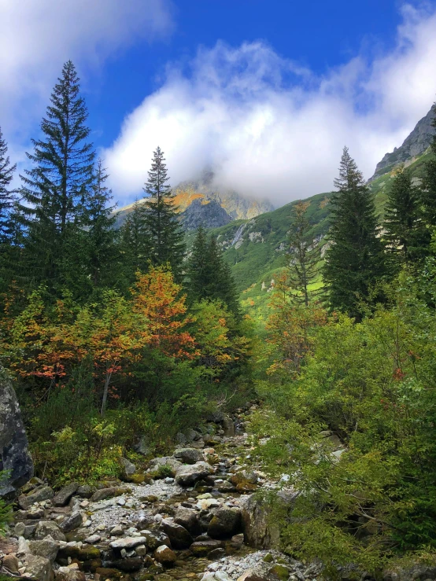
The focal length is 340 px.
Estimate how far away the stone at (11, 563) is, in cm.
531.2
